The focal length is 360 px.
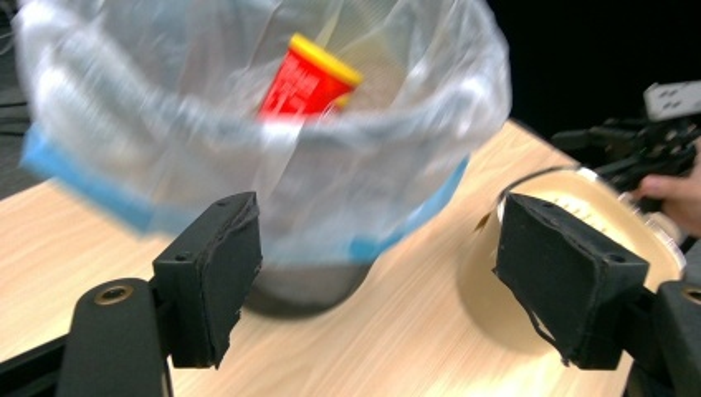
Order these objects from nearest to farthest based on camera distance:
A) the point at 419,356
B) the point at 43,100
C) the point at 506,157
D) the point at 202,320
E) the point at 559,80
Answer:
the point at 202,320, the point at 43,100, the point at 419,356, the point at 506,157, the point at 559,80

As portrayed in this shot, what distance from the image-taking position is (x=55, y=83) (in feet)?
0.458

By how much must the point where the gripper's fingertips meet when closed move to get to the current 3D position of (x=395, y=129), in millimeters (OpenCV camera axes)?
(8, -34, 29)

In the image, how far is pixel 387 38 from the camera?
29.0 centimetres

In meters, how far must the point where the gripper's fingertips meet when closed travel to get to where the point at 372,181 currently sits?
0.050

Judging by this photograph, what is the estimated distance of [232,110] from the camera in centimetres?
31.8

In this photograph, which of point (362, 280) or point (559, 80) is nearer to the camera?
point (362, 280)

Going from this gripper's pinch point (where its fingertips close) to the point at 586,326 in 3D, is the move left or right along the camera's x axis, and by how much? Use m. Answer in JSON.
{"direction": "right", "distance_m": 0.037}

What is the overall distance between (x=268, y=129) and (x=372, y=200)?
6.4 cm

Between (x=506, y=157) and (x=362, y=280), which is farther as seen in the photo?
(x=506, y=157)

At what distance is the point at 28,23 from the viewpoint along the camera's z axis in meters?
0.146

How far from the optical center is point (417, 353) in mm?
354

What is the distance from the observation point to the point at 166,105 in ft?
0.424

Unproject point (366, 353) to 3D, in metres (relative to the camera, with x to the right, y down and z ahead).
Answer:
(0.017, 0.151, 0.348)

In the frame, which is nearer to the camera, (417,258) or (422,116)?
(422,116)

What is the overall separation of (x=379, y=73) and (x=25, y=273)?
0.392 meters

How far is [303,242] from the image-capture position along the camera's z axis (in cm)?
17.5

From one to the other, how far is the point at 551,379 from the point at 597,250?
369 millimetres

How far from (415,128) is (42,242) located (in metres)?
0.422

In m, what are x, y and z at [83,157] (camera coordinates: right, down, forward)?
(-0.105, -0.016, 0.140)

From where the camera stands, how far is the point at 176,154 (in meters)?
0.134

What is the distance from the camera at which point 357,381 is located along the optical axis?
0.331 metres

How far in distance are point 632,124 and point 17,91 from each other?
184.6 cm

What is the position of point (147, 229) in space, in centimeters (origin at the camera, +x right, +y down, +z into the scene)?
(-8.5, 1.3, 15.0)

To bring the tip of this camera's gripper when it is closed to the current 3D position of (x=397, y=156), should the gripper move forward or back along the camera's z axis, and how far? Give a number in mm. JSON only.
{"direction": "forward", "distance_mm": 41}

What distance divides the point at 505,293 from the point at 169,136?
1.025ft

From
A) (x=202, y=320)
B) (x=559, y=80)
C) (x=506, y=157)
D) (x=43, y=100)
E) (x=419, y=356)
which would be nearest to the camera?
(x=202, y=320)
